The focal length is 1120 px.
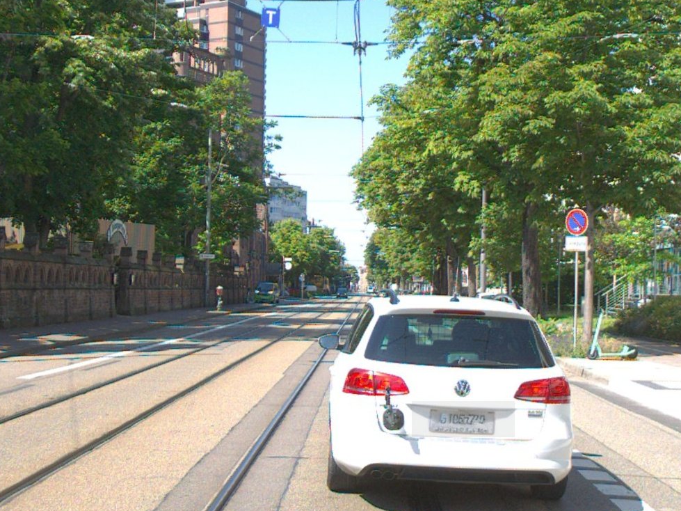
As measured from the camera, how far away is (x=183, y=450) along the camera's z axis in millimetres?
10328

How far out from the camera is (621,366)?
932 inches

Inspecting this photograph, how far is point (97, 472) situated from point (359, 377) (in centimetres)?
293

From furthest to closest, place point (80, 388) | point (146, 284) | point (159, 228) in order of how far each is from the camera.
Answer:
1. point (159, 228)
2. point (146, 284)
3. point (80, 388)

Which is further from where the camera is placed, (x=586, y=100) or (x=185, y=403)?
(x=586, y=100)

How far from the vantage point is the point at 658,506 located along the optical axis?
836 centimetres

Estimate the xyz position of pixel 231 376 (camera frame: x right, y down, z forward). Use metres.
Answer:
(-1.88, 1.99, 19.22)

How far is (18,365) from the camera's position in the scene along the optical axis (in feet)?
69.7

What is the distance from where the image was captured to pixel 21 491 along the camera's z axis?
27.2ft

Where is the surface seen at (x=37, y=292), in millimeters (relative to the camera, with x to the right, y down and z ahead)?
(-9688, 1111, 35609)

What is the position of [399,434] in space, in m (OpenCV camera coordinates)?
(0.37, 1.08, 7.06)

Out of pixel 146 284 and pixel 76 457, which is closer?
pixel 76 457

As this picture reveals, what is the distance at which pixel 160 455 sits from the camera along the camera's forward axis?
32.8ft

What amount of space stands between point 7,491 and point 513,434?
12.3 ft

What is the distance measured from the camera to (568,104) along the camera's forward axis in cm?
2587

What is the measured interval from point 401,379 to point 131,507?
202 cm

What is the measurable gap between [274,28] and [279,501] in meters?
13.8

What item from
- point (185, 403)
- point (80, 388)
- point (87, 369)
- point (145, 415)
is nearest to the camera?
point (145, 415)

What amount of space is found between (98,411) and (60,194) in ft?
106

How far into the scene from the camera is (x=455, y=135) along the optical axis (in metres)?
37.8

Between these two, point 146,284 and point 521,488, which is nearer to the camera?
point 521,488

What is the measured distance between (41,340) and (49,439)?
1867 centimetres

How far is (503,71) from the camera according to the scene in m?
31.8
